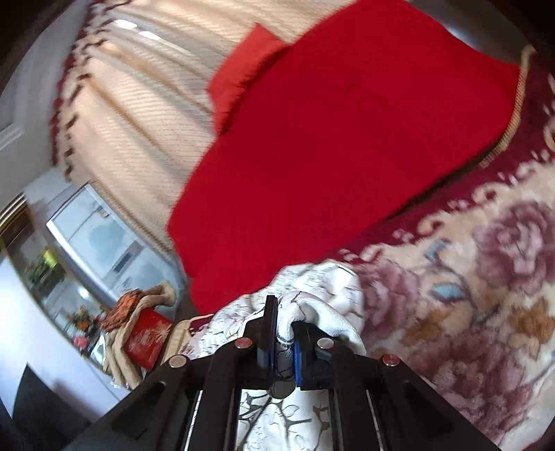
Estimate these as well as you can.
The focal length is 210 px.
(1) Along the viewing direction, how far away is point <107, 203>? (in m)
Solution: Around 1.207 m.
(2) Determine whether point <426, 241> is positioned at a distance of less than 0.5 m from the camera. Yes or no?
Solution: Yes.
